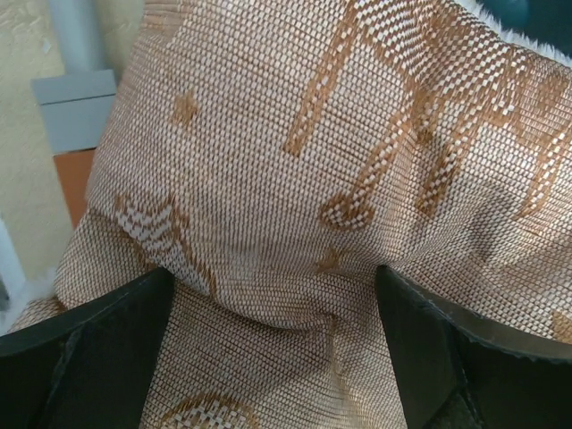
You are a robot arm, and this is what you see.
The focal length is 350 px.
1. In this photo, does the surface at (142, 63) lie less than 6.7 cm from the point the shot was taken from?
no
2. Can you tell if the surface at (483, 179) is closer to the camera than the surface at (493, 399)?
no
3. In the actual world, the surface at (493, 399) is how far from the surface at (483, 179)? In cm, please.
8.2 cm
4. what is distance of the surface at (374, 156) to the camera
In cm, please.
11.6 cm
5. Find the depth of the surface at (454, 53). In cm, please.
11.9 cm
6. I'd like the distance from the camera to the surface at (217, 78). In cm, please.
10.7 cm
